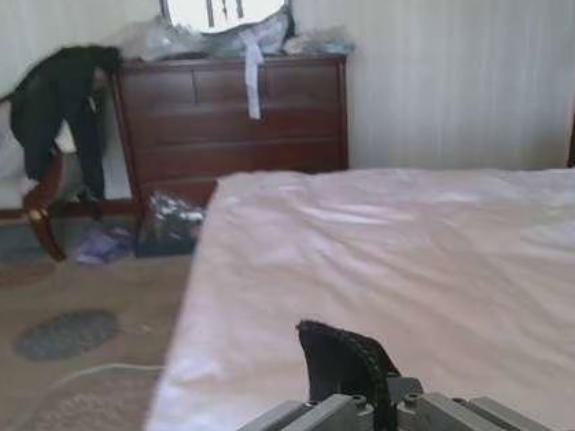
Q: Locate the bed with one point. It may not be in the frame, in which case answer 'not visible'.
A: <482, 284>
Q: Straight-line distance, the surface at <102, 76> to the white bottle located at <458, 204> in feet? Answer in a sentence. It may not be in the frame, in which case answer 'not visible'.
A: not visible
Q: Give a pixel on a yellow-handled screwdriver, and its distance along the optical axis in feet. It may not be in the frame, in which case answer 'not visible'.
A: not visible
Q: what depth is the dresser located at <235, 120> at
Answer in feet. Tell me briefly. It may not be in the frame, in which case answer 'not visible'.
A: Approximately 9.4 feet.
